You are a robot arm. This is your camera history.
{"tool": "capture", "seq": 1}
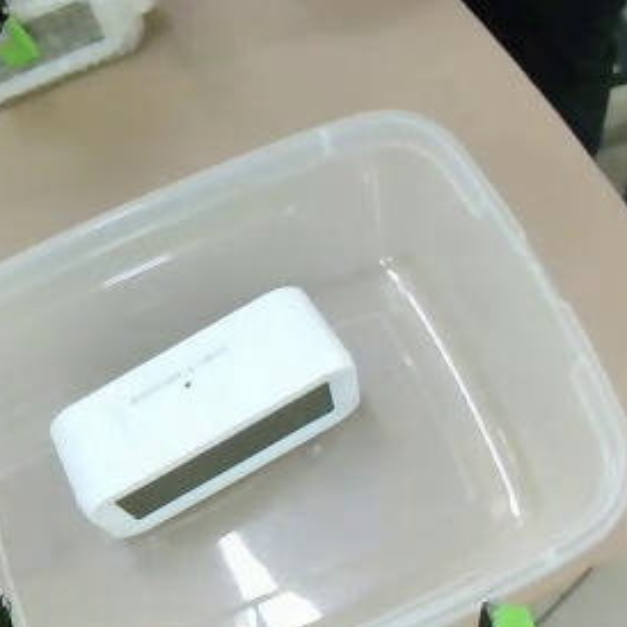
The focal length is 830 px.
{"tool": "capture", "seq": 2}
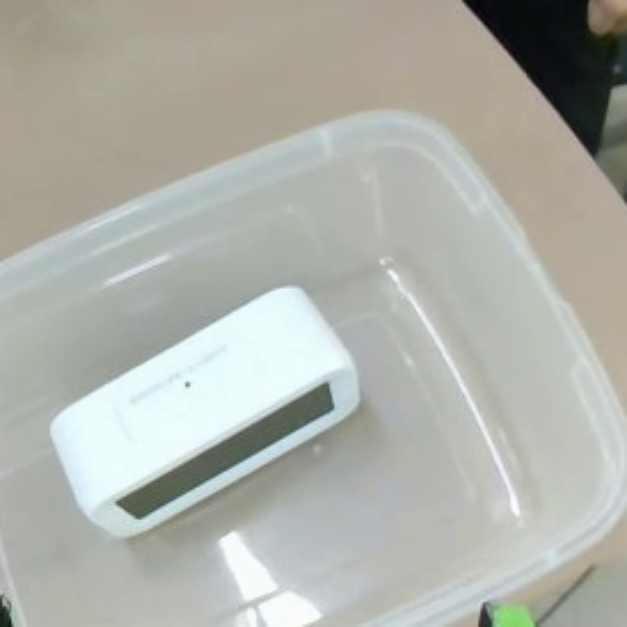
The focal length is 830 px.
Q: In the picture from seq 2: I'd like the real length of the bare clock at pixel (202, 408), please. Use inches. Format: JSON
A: {"value_in": 5}
